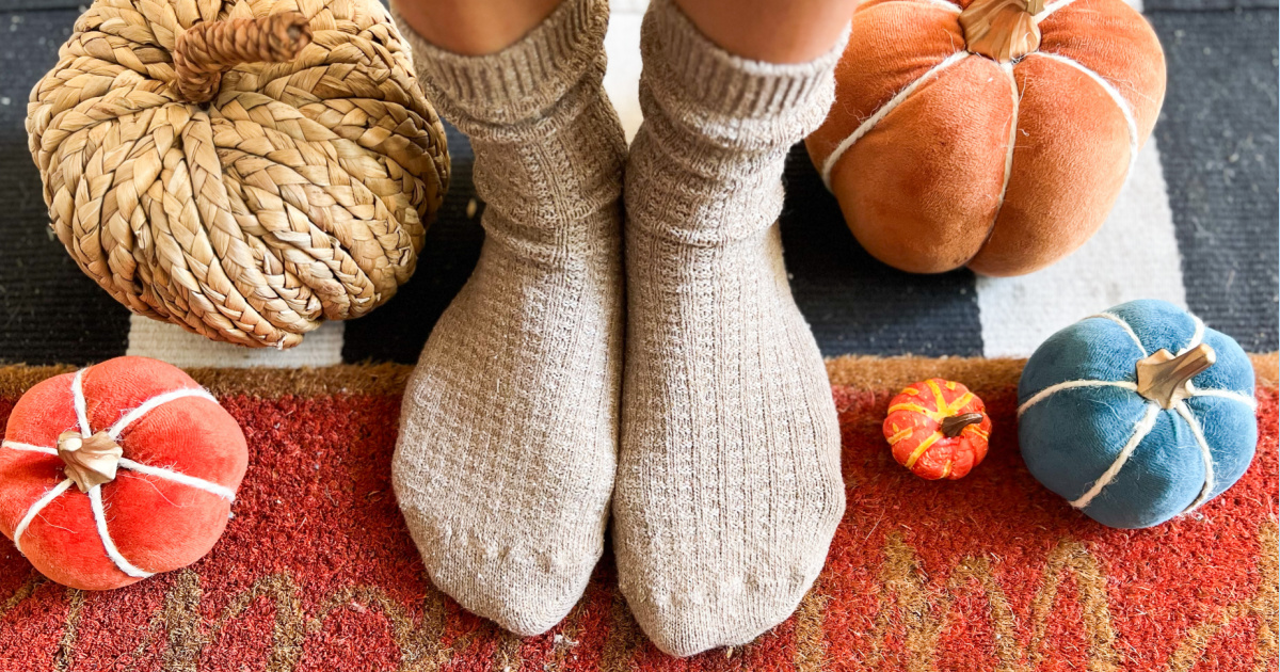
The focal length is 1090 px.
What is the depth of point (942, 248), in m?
0.512
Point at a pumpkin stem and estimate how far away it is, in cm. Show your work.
Location: (233, 49)
Opposite edges: (174, 70), (307, 24)
Size in the image = √((307 − 174)² + (70 − 24)²) = 141 px
True size ≈ 5.2 cm
Distance = focal length × true size / size in the image = 1090 × 5.2 / 141 = 40.2 cm
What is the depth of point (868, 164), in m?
0.506
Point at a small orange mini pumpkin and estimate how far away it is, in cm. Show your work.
Location: (937, 429)
Opposite edges: (889, 409), (986, 448)
Size in the image = √((986 − 889)² + (448 − 409)²) = 105 px
True size ≈ 5.0 cm
Distance = focal length × true size / size in the image = 1090 × 5.0 / 105 = 51.9 cm
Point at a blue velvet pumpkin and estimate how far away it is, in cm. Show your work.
Location: (1138, 412)
Opposite edges: (1018, 422), (1253, 404)
Size in the image = √((1253 − 1018)² + (422 − 404)²) = 236 px
True size ≈ 10.4 cm
Distance = focal length × true size / size in the image = 1090 × 10.4 / 236 = 48.0 cm
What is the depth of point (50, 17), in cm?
61.2
